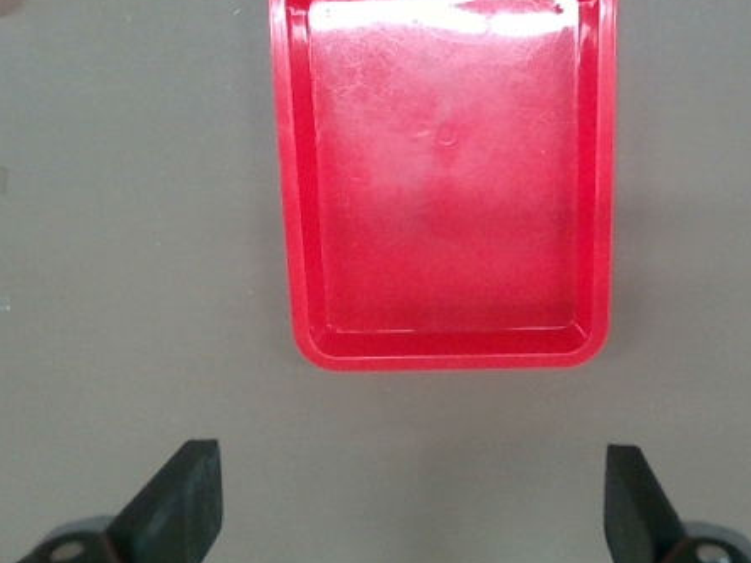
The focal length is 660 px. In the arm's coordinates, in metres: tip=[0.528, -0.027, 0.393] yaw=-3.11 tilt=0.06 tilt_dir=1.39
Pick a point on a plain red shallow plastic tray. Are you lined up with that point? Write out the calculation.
Plain red shallow plastic tray: at (444, 34)
Where the gripper would land: (450, 210)
Offset right in the picture ≈ -0.002 m
Offset up in the picture ≈ 0.144 m
Picture right, in the arm's axes = (cos(yaw), sin(yaw)) = (cos(-3.11), sin(-3.11)) = (-1.000, -0.032)
Picture up, in the arm's axes = (-sin(yaw), cos(yaw)) = (0.032, -1.000)
Move = offset right × picture right + offset up × picture up = -0.002 × (-1.000, -0.032) + 0.144 × (0.032, -1.000) = (0.007, -0.144) m
Target = tip + move = (0.528, -0.027) + (0.007, -0.144) = (0.535, -0.171) m
Length of the move = √(0.007² + (-0.144)²) = 0.144 m
Lined up (within 0.02 m)? 0.144 ≥ 0.02, so no
